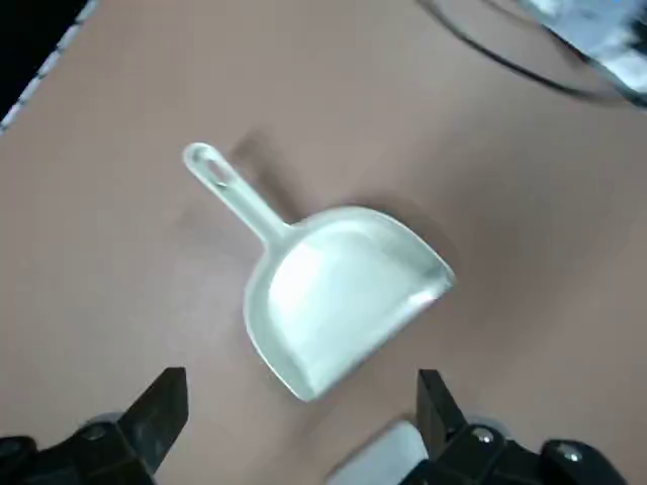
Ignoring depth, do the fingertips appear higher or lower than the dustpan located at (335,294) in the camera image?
lower
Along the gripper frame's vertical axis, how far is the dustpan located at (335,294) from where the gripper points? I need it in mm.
43 millimeters down
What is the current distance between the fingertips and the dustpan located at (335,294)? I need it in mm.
309 millimeters
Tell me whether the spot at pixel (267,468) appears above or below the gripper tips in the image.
below
